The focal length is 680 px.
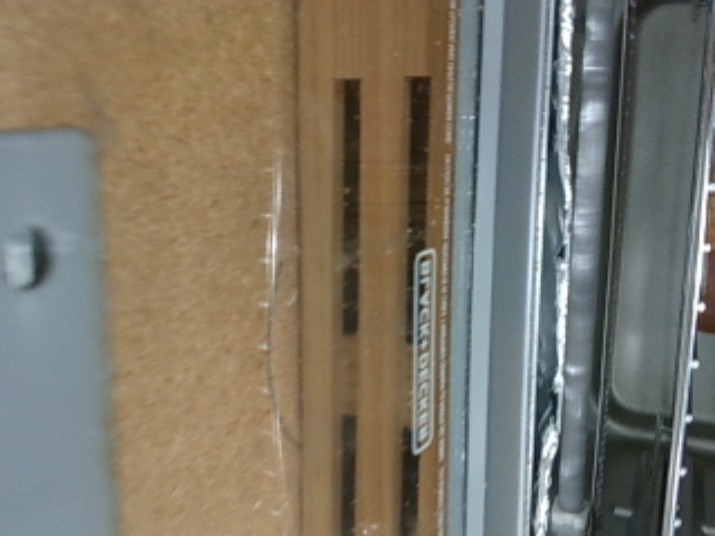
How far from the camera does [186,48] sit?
0.184 meters

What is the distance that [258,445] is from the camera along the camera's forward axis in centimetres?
23.4

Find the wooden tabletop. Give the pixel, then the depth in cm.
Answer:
(157, 269), 18.1 cm

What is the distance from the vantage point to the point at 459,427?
0.228 metres

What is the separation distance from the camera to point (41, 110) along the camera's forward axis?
145 mm

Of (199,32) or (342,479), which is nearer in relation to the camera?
(199,32)

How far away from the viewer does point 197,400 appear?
202 mm

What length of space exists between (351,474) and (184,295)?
0.101 m

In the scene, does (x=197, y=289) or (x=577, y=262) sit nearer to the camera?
(x=197, y=289)

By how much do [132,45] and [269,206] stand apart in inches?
2.85

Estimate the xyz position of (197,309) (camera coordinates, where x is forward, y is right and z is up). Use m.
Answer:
(0.198, -0.049, -0.013)

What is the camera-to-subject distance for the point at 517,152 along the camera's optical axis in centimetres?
21.4

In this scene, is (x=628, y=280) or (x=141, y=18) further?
(x=628, y=280)

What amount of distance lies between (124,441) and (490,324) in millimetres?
117

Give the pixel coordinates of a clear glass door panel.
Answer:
(369, 291)

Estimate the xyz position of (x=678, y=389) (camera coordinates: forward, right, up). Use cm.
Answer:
(21.3, 9.6, -3.9)

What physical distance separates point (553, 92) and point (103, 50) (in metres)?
0.130

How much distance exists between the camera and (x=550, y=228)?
0.734ft

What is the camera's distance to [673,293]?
426 mm
